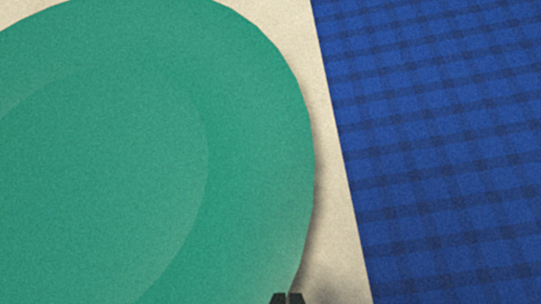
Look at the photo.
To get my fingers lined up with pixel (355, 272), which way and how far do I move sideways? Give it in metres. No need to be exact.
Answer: 0.03 metres to the right
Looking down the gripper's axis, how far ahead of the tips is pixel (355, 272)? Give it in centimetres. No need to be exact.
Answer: about 3 centimetres
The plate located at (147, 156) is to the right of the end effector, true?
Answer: no
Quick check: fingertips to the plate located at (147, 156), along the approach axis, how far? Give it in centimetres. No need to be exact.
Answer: about 7 centimetres
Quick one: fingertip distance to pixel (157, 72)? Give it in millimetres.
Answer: about 150 millimetres
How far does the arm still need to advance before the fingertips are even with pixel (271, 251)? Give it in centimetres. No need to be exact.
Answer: about 3 centimetres
